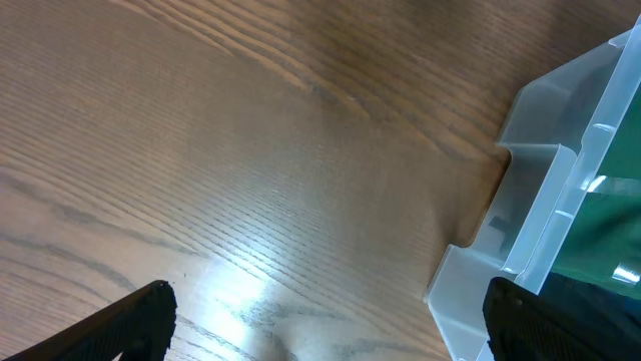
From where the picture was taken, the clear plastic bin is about 23 centimeters away.
